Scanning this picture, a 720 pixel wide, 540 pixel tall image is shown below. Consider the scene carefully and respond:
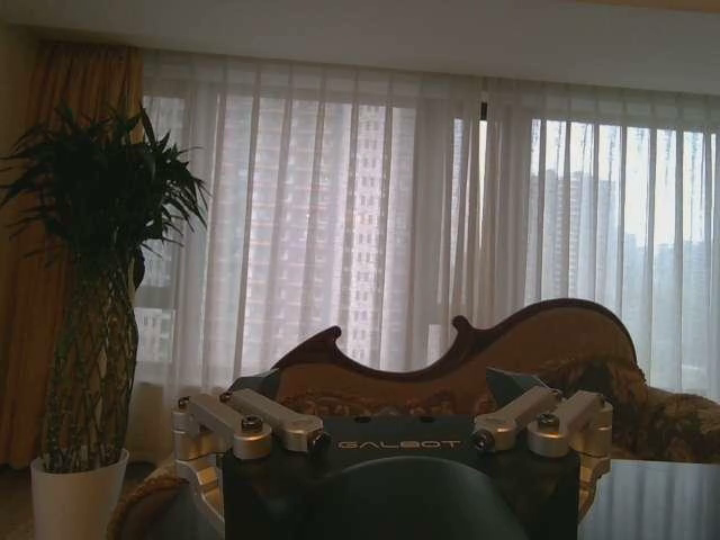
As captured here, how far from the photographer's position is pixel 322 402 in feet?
5.481

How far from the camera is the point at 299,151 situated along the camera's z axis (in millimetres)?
2572

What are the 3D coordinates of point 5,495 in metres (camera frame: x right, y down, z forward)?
(-1.719, 1.063, 2.111)

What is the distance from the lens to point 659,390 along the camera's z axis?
1726 millimetres

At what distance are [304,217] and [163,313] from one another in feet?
3.171

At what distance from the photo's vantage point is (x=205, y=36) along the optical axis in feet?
7.337

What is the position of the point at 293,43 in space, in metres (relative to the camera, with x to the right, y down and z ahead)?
(-0.357, -1.176, 2.246)

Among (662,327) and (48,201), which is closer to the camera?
(48,201)

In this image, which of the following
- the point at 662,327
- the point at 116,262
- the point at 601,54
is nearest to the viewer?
the point at 116,262

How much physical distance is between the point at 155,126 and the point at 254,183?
648mm

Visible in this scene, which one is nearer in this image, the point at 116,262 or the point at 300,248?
the point at 116,262

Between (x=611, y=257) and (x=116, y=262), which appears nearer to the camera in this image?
(x=116, y=262)

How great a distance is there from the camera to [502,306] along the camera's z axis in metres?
2.604

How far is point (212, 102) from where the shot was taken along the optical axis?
2.561 m

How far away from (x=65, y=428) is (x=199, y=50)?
1955mm

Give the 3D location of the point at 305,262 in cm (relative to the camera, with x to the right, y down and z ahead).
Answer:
(-32.9, -6.7, 254.2)

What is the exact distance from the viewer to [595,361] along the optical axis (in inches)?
67.68

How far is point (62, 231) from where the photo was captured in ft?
5.593

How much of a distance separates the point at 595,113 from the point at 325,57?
1669 mm

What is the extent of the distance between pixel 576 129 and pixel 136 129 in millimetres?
2557

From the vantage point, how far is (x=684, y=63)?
2182mm

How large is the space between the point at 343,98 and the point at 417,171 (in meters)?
0.613

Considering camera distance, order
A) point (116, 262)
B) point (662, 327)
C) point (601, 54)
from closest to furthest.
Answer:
point (116, 262) < point (601, 54) < point (662, 327)
